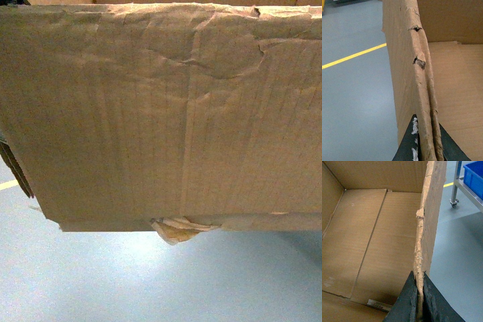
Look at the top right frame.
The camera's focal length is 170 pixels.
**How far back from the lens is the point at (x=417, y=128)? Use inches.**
3 in

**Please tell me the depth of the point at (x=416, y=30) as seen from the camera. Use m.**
0.10 m

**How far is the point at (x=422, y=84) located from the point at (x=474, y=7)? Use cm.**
27 cm

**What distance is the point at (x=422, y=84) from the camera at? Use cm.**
8 cm

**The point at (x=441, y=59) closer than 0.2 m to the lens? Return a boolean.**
false

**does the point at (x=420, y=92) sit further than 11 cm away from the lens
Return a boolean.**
false

